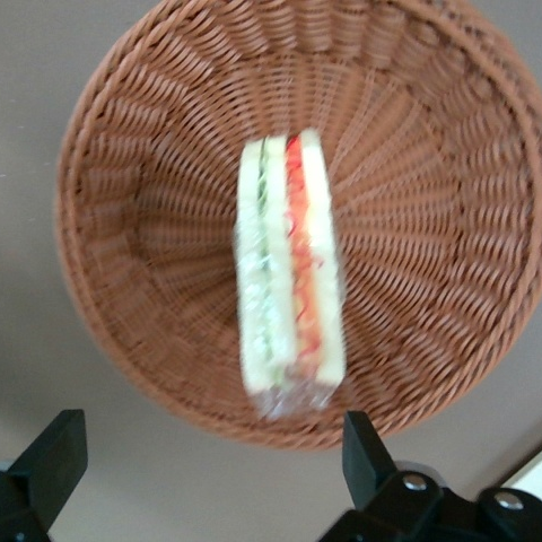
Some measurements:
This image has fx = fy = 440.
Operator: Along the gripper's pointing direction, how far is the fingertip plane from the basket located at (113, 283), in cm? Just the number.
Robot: 13.8
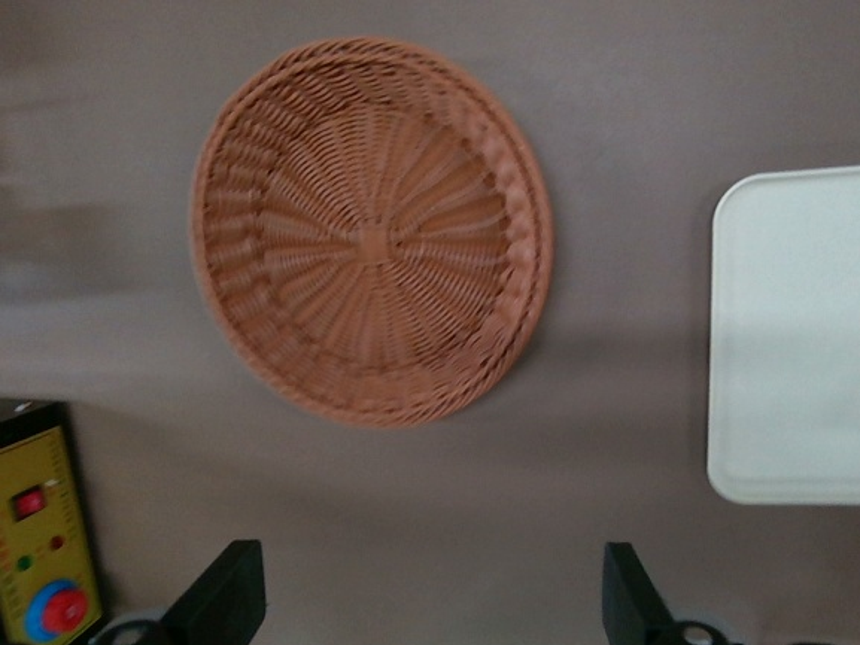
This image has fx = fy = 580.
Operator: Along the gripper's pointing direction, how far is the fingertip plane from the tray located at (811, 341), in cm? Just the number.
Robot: 29.5
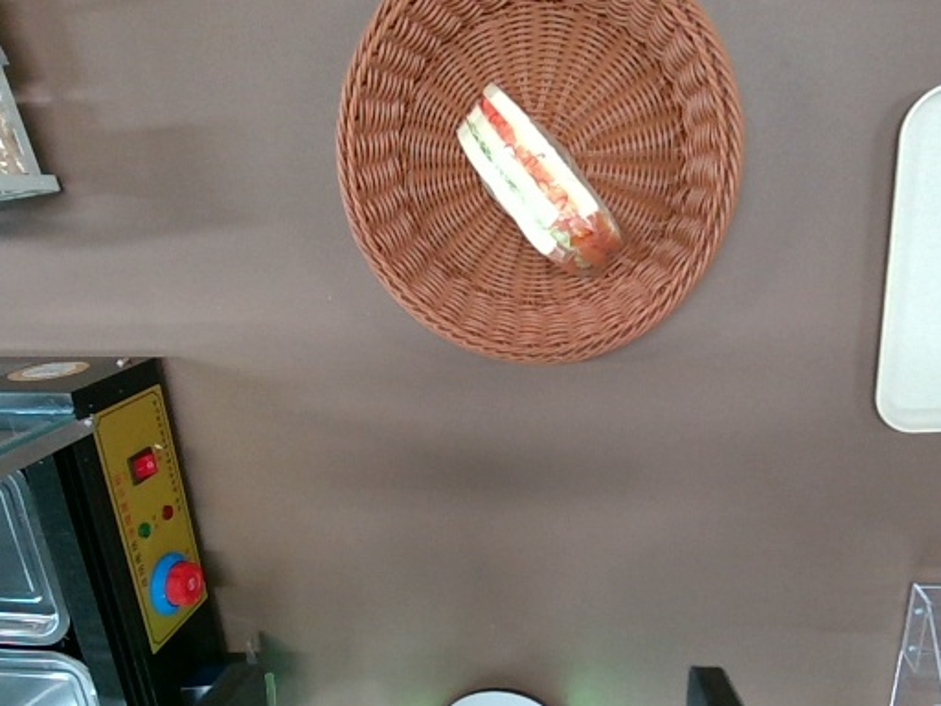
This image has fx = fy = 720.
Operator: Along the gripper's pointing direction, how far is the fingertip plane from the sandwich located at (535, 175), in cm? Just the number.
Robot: 34.5
